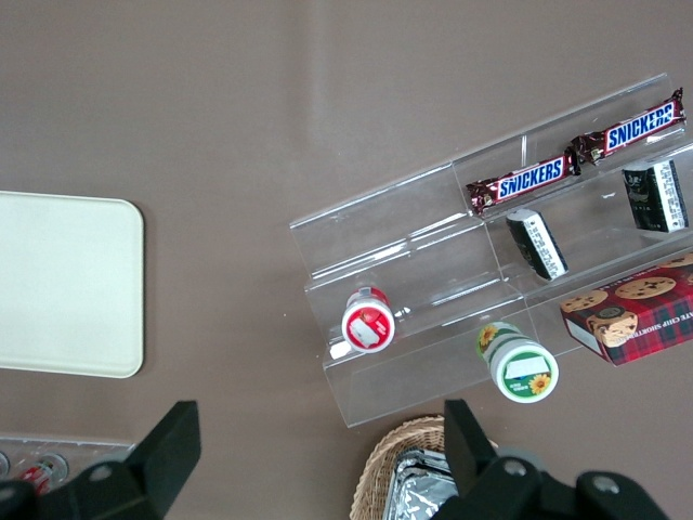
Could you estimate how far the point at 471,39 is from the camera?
0.540 m

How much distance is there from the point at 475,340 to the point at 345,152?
0.288 meters

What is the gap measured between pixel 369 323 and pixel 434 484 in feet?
0.927

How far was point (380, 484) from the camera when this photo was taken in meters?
0.618

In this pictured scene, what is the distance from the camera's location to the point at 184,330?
0.611m

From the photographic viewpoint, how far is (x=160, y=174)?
0.583m

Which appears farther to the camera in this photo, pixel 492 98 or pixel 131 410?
pixel 131 410

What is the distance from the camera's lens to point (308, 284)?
58.9 cm

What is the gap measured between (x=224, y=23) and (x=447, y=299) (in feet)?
1.514

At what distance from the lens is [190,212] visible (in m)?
0.588

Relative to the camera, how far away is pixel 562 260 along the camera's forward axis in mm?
445

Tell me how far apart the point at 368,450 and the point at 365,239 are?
1.012 feet

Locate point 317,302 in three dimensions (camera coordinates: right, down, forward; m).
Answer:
(-0.047, 0.062, 0.578)

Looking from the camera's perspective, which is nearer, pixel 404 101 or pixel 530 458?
pixel 404 101

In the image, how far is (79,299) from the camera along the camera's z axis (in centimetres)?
61.5

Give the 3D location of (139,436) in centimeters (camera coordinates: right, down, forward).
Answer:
(-31.7, 26.6, 64.1)

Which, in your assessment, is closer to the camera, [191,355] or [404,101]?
[404,101]

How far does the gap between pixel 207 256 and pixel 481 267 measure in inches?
14.78

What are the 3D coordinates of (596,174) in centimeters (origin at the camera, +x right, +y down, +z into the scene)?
(28.1, -9.5, 50.1)

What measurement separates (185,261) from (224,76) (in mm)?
252

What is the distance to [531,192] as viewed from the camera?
0.501 metres
